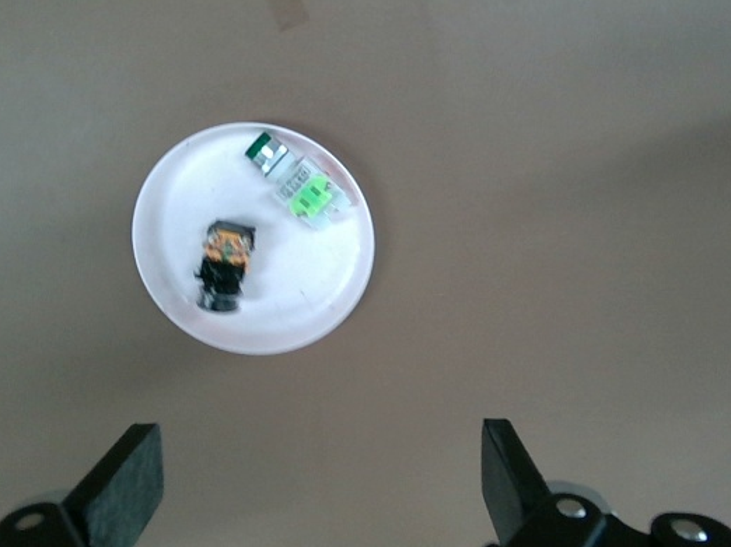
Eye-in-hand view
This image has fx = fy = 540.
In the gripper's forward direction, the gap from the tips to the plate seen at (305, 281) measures 279 mm.
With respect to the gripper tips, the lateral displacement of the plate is 33 mm to the left.
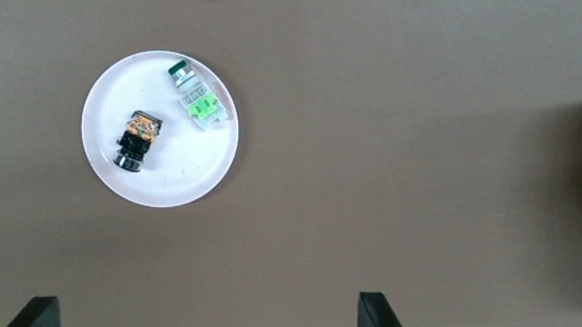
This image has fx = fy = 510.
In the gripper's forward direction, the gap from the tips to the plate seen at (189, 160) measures 442 mm.
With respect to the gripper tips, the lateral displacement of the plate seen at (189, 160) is 55 mm to the left.
